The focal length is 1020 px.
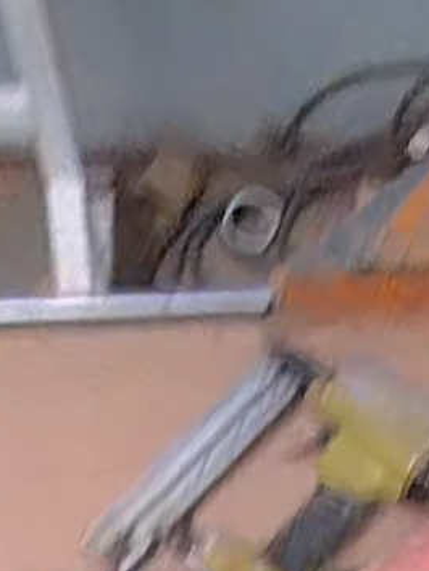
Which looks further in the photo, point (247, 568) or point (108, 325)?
point (108, 325)

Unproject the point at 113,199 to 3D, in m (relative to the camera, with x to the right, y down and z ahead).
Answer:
(-0.171, -0.146, 1.750)

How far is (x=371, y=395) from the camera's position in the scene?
76.4cm

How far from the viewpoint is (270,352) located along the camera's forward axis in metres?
0.750

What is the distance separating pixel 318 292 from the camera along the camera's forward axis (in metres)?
0.828

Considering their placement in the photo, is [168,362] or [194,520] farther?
[168,362]

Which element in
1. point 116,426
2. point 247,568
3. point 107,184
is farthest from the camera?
point 107,184

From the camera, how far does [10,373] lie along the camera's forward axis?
81.0 centimetres

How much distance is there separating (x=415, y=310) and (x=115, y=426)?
26.0cm

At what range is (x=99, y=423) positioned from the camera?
32.05 inches

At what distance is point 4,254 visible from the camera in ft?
5.952

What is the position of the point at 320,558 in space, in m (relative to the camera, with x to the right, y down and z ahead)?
(0.073, 0.189, 0.696)

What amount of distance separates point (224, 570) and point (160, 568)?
0.175ft

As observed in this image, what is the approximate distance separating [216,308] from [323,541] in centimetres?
22.8

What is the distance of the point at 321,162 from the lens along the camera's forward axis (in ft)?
6.163

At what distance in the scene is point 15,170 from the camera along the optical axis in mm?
1678

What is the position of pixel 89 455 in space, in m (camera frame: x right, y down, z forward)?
(-0.099, 0.135, 0.812)

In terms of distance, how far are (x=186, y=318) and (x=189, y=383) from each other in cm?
5.5

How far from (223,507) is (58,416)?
167 millimetres

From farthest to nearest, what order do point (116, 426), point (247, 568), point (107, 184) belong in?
point (107, 184), point (116, 426), point (247, 568)

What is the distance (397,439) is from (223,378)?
16.8cm

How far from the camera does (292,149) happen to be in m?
1.858
